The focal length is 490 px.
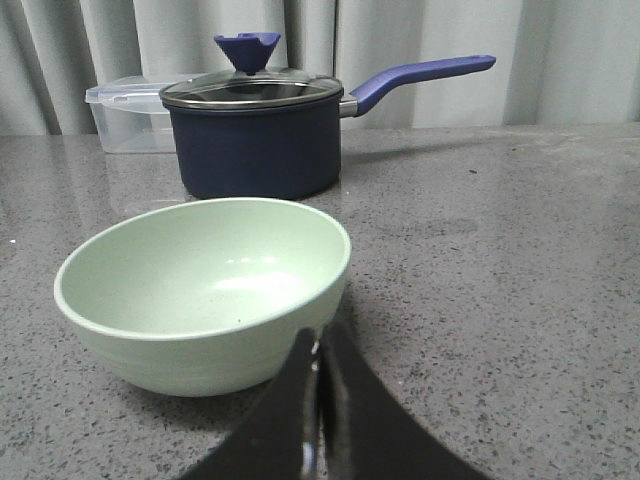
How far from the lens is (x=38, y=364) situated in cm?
25.3

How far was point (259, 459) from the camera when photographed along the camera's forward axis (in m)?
0.065

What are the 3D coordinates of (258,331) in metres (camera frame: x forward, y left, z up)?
(0.184, 0.022, -0.038)

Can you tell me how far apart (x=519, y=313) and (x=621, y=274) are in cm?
8.5

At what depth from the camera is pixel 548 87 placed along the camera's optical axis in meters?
0.655

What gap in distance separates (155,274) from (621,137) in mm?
556

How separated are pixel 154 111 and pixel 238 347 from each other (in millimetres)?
450

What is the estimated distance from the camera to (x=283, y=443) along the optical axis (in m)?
0.068

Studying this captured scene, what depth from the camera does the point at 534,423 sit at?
20.4 cm

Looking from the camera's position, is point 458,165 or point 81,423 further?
point 458,165

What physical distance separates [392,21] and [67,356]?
0.535m

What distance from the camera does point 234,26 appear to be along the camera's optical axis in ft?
2.097

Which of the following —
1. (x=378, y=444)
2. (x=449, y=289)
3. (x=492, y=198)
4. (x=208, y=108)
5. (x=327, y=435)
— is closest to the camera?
(x=378, y=444)

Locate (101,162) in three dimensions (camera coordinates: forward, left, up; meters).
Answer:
(0.575, 0.250, 0.076)

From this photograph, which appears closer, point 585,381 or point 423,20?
point 585,381

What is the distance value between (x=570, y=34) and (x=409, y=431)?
2.247 feet

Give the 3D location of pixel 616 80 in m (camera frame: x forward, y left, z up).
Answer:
(0.631, -0.380, 0.188)

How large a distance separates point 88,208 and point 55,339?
0.201m

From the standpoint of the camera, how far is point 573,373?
230 mm

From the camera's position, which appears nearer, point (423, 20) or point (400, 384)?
point (400, 384)

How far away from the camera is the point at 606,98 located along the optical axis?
0.643 metres

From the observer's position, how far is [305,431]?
7.2 centimetres

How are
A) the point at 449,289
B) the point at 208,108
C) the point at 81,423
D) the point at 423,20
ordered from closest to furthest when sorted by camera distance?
the point at 81,423 → the point at 449,289 → the point at 208,108 → the point at 423,20
